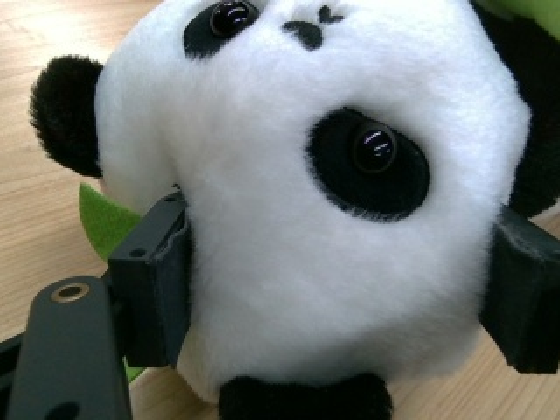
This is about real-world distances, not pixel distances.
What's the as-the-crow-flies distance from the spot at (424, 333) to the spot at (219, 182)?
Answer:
I get 0.053 m.
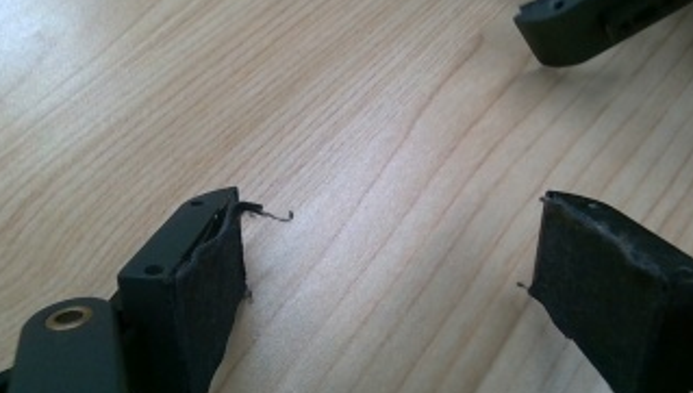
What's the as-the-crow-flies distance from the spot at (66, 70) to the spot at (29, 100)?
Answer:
I get 0.013 m.
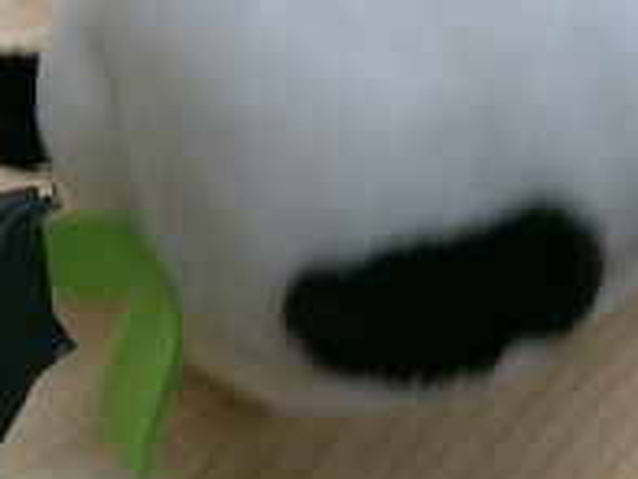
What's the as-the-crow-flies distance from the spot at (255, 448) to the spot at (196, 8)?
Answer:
I get 0.105 m.
